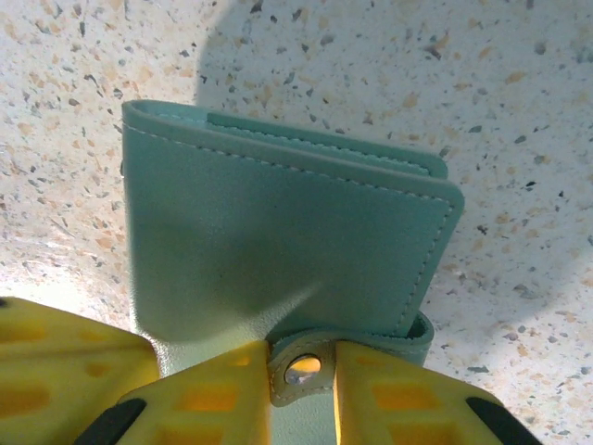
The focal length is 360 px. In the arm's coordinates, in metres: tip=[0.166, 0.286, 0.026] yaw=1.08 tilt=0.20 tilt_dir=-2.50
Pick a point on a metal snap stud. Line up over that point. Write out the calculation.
Metal snap stud: at (304, 369)
Where the gripper would land: (303, 361)
Error right in the picture ≈ 0.001 m
Error up in the picture ≈ 0.002 m
Picture right, in the arm's axes = (cos(yaw), sin(yaw)) = (cos(1.08), sin(1.08)) = (0.471, 0.882)
Picture up, in the arm's axes = (-sin(yaw), cos(yaw)) = (-0.882, 0.471)
Move = error right · picture right + error up · picture up = 0.001 · (0.471, 0.882) + 0.002 · (-0.882, 0.471) = (-0.001, 0.002) m
Goal = tip + move = (0.166, 0.286) + (-0.001, 0.002) = (0.165, 0.288) m
Distance to move = √((-0.001)² + 0.002²) = 0.002 m
Lined up already (within 0.02 m)? 0.002 < 0.02, so yes
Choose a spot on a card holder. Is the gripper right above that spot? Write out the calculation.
Card holder: at (279, 232)
Where the gripper would land: (303, 361)
Error right in the picture ≈ -0.005 m
Error up in the picture ≈ 0.036 m
Picture right, in the arm's axes = (cos(yaw), sin(yaw)) = (cos(1.08), sin(1.08)) = (0.471, 0.882)
Picture up, in the arm's axes = (-sin(yaw), cos(yaw)) = (-0.882, 0.471)
Move = error right · picture right + error up · picture up = -0.005 · (0.471, 0.882) + 0.036 · (-0.882, 0.471) = (-0.034, 0.013) m
Goal = tip + move = (0.166, 0.286) + (-0.034, 0.013) = (0.132, 0.299) m
Distance to move = √((-0.034)² + 0.013²) = 0.036 m
Lined up (within 0.02 m)? 0.036 ≥ 0.02, so no
